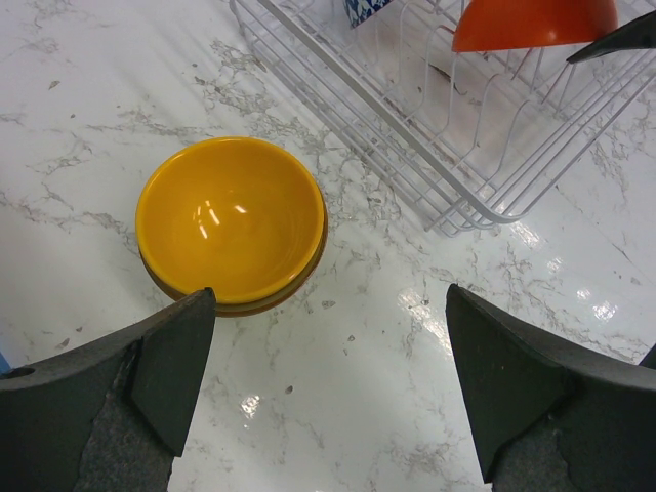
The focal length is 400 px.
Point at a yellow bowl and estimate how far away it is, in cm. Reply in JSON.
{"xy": [231, 219], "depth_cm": 27.5}
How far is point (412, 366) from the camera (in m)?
0.326
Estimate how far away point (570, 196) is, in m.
0.379
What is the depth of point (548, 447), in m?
0.078
